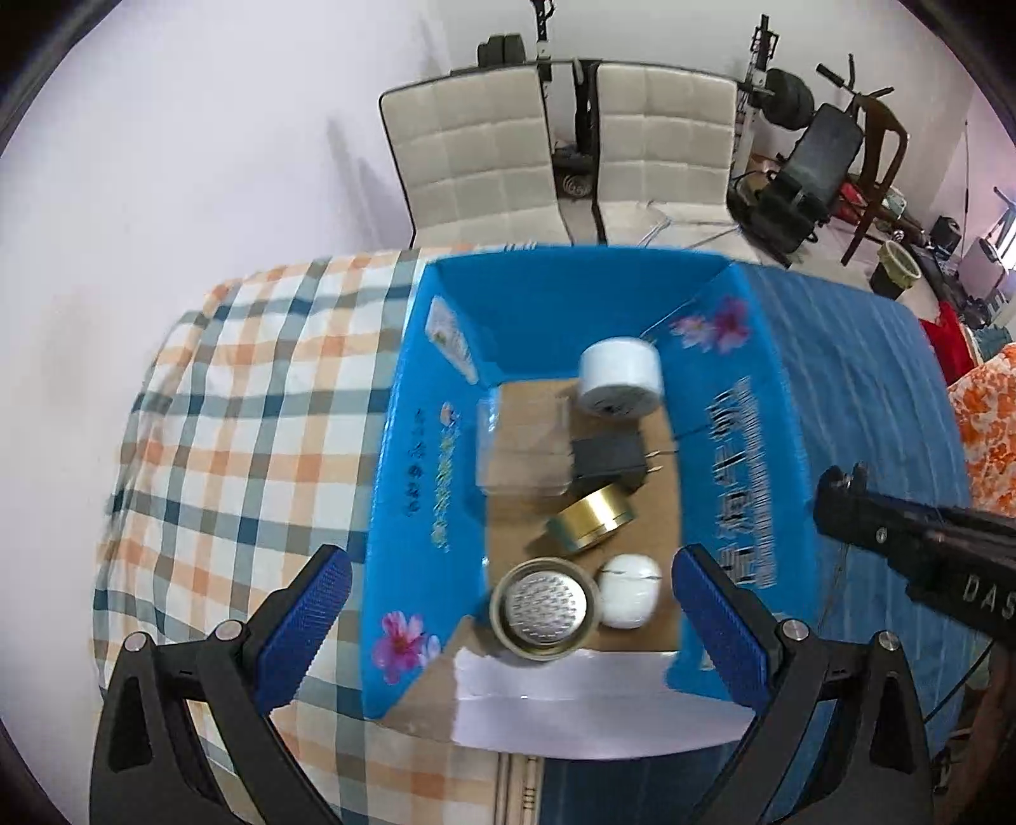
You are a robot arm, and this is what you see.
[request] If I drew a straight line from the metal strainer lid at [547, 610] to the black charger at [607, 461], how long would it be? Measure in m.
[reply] Roughly 0.109m.
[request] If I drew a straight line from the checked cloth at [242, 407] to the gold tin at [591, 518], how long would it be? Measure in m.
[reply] Roughly 0.417m.
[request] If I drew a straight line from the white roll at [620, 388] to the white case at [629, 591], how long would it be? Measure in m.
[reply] Roughly 0.147m.
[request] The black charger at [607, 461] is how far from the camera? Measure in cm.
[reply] The depth is 26.5cm.
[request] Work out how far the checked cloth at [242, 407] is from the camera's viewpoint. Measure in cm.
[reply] The checked cloth at [242, 407] sits about 39.6cm away.
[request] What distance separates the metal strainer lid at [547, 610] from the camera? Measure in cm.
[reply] I'd estimate 22.4cm.
